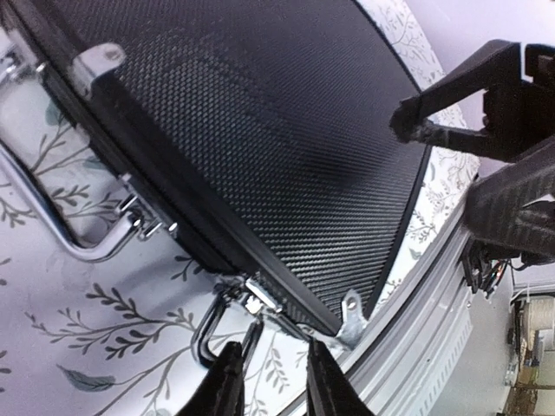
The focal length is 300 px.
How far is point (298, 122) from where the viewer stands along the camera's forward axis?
12.1cm

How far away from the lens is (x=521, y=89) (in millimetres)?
105

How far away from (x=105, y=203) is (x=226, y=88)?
0.079m

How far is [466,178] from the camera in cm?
40.9

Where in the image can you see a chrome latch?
(227, 314)

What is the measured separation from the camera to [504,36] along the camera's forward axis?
0.379 metres

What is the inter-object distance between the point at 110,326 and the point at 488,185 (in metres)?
0.154

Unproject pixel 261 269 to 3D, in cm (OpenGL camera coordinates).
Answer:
(-0.4, -2.2, -9.7)

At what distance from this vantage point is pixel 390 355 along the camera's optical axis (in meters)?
0.222

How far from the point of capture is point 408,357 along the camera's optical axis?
23.7cm

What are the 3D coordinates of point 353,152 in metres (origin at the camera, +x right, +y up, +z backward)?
(0.038, 0.025, -0.138)

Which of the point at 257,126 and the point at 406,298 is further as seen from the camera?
the point at 406,298

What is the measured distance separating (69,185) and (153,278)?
0.200 feet

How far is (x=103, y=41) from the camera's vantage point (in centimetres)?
7.8

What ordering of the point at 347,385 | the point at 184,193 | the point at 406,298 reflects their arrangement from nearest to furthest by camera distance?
the point at 347,385, the point at 184,193, the point at 406,298

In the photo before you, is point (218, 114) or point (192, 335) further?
point (192, 335)

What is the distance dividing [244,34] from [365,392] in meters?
0.256

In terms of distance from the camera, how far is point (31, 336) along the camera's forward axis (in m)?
0.092

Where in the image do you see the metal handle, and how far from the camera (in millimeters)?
(60, 230), 110 millimeters
